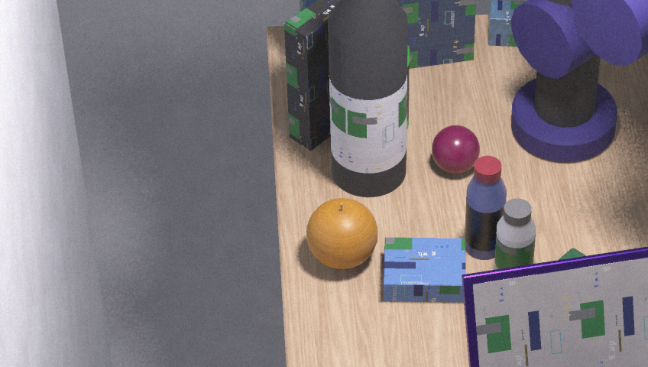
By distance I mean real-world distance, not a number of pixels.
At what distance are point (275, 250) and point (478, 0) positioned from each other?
28.04 inches

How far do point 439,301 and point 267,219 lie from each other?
3.599 ft

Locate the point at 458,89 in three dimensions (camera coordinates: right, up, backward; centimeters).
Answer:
(16.5, 11.6, -246.0)

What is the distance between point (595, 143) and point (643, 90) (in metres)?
0.139

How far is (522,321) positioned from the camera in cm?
201.4

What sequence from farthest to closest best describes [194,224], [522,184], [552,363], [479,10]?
[479,10] > [194,224] > [522,184] > [552,363]

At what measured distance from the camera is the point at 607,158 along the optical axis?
2.369 m

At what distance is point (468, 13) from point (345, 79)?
289mm

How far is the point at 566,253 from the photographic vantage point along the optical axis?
2.230 m

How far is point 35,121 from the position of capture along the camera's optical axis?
7.259ft

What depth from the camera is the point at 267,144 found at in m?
3.410

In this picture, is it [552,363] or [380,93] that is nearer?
[552,363]

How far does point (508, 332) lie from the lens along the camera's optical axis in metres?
2.015

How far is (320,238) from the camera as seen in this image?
2212 mm

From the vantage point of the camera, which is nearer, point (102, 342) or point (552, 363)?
point (552, 363)

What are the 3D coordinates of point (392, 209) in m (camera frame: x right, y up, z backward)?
(0.079, -0.030, -2.319)

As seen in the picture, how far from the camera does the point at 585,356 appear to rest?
6.684 feet

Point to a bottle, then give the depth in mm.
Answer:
(484, 208), 2200 mm
